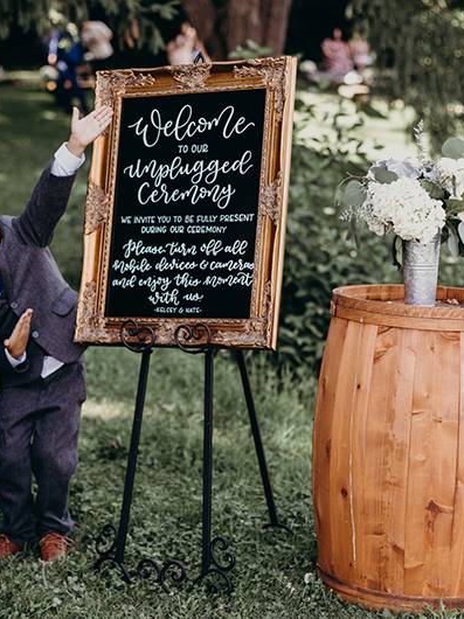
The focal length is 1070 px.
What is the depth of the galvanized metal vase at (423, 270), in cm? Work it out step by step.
Opposite edges: (421, 242), (419, 305)
True span ≈ 22.2 cm
Span in pixels = √((421 - 419)² + (305 - 242)²) = 63 px
Distance = focal length × true span / span in pixels = 1070 × 22.2 / 63 = 377.0 cm
